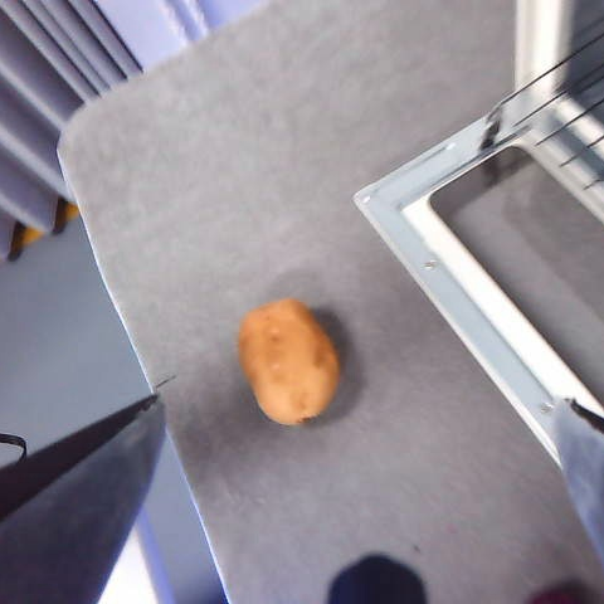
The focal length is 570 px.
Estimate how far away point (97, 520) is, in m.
0.098
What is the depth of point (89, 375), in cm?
129.1
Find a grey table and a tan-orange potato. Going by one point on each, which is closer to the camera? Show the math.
Grey table: at (273, 151), depth ≈ 52.4 cm
Tan-orange potato: at (287, 360), depth ≈ 37.5 cm
Comparison: 37.5 < 52.4
Closer to the camera: tan-orange potato
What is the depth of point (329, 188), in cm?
49.6
